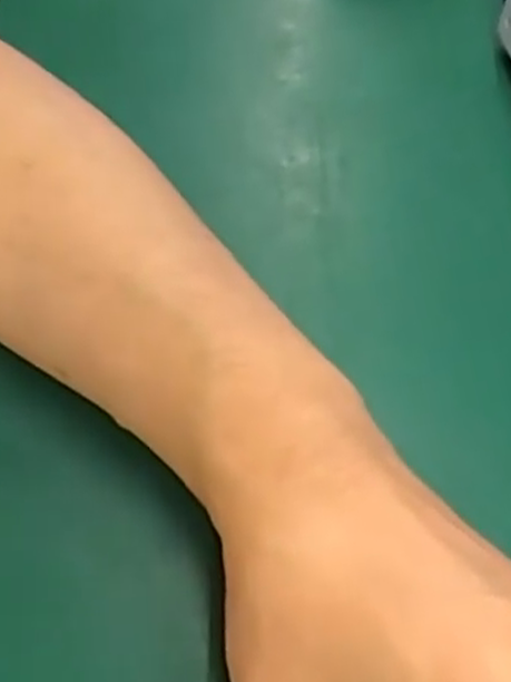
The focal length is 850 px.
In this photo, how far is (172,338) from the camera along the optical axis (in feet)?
0.78

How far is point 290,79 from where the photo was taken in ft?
1.20

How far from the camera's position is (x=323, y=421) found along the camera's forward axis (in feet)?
0.77

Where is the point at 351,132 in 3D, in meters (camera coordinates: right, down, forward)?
(0.041, -0.091, 0.359)

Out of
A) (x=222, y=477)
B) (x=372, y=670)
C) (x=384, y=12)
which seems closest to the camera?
(x=372, y=670)

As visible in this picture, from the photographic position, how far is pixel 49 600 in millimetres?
290

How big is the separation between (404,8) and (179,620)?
0.958ft

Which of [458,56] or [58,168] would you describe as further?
[458,56]

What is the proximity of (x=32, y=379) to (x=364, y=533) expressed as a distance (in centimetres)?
13.9

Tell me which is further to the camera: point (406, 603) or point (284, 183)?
point (284, 183)

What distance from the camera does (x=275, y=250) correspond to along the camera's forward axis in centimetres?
33.9

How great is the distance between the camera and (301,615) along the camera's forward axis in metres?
0.20

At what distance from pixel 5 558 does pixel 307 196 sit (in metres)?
0.17

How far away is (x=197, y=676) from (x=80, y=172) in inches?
6.42

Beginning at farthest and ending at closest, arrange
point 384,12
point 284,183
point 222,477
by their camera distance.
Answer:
point 384,12
point 284,183
point 222,477

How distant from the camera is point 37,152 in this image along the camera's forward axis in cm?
26.5

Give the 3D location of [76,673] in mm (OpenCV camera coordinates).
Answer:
(-57, 104, 283)

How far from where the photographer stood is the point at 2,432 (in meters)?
0.30

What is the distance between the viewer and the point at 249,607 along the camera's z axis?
21.5 centimetres

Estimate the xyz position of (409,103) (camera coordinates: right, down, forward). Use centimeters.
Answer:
(6.8, -10.5, 36.6)

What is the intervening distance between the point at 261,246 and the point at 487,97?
0.12 metres

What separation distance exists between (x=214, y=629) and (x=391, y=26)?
0.28 m
